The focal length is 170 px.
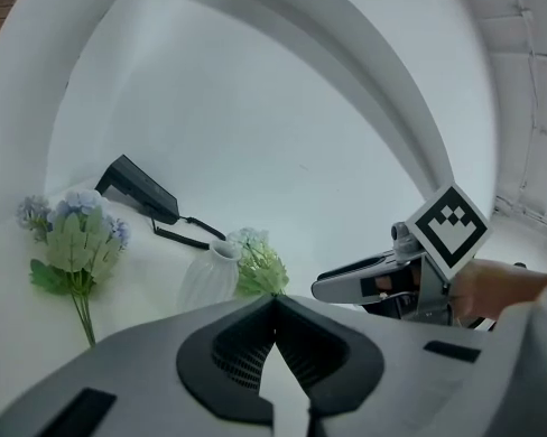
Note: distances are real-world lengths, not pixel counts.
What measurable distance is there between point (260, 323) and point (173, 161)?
1.538 ft

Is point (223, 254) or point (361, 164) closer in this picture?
point (223, 254)

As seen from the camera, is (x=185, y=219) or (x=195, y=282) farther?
(x=185, y=219)

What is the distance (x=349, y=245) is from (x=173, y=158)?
2.593 feet

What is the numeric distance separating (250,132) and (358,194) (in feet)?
1.614

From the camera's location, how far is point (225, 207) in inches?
20.09

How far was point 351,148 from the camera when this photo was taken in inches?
22.09

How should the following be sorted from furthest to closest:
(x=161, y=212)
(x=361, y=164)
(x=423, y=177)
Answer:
(x=423, y=177) > (x=361, y=164) > (x=161, y=212)

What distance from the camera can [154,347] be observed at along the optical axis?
0.146 ft

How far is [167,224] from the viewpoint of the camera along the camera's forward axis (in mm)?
358

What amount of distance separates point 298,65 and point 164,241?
591mm

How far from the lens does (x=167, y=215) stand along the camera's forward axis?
35.1 cm

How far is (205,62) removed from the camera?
323mm

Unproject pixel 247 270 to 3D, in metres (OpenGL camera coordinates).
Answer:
(-0.046, -0.092, -0.287)

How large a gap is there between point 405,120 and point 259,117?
66.4 cm

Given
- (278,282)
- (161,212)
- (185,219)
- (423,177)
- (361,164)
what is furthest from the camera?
(423,177)

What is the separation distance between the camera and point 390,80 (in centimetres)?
41.9

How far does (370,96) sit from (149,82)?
72.0 cm

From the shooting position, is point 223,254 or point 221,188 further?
point 221,188

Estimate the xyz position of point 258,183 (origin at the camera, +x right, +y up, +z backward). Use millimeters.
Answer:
(-47, 109, -510)

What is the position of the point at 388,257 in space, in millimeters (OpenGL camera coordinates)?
(124, -43, -161)

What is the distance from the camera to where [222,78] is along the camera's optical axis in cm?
35.7

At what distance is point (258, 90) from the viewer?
0.397m
